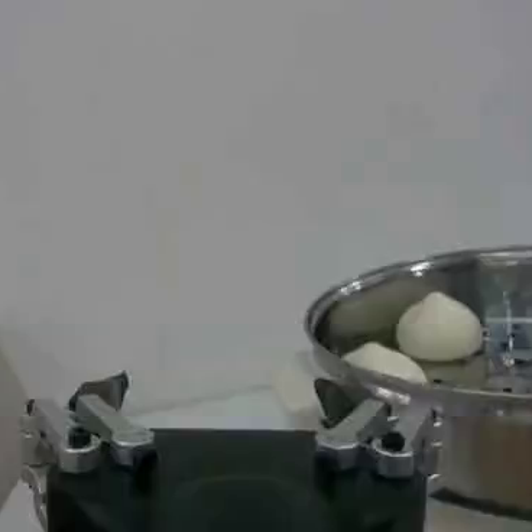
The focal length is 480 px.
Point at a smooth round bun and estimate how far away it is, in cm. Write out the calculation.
Location: (438, 333)
Edges: (439, 292), (439, 360)
Apparent size = 360 - 292 = 68 px
Actual size ≈ 6.3 cm
Distance from the camera = focal length × actual size / apparent size = 480 × 6.3 / 68 = 44.5 cm
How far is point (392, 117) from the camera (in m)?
0.672
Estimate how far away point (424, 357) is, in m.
0.432
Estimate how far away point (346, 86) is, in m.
0.666
